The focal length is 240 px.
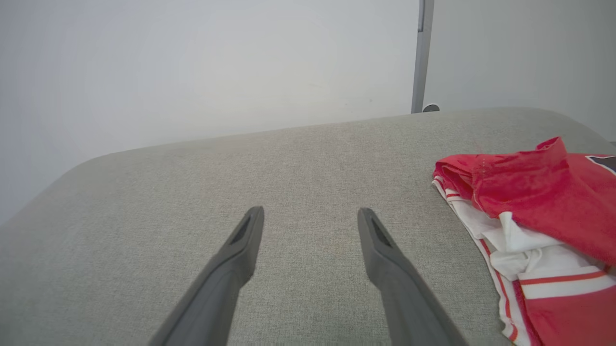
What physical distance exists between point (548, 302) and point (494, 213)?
0.07m

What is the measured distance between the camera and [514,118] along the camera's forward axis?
0.36 meters

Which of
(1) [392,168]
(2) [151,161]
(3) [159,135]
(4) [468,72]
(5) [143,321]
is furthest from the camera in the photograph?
(3) [159,135]

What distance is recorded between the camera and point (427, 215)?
0.24 meters

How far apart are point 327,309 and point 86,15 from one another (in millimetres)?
858

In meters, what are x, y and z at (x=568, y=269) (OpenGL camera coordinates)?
(0.185, -0.069, -0.156)

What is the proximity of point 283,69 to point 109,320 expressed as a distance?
0.57m

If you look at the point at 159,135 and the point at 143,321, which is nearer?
the point at 143,321

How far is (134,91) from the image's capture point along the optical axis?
688mm

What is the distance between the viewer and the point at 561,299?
148 millimetres

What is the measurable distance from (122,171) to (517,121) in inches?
28.26

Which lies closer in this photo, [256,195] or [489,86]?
[256,195]

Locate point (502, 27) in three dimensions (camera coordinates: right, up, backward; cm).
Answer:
(47.3, 35.2, -54.6)

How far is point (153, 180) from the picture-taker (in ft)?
1.32

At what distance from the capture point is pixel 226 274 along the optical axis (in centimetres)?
7.3

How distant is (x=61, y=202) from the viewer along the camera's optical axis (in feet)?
1.44

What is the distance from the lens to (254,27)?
0.55 m

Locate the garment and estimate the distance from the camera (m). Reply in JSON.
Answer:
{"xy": [543, 192], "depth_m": 0.189}
